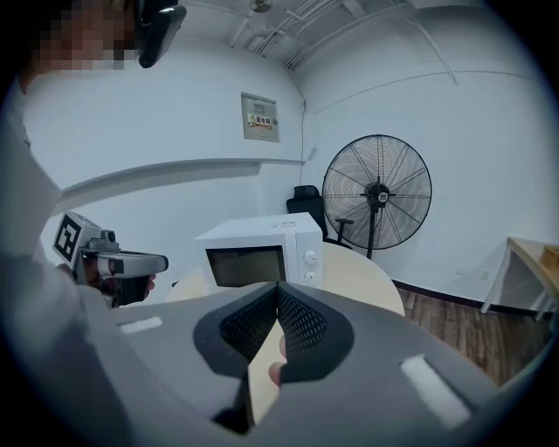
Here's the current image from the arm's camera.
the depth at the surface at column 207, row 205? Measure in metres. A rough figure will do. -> 1.17 m
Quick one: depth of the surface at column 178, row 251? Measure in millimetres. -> 1038 mm
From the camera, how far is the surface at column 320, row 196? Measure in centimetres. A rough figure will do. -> 169 cm
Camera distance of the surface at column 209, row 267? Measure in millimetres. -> 436 mm
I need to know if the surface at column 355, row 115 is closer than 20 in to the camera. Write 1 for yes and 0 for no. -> 0
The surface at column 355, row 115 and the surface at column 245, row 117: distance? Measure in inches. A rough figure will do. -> 47 in
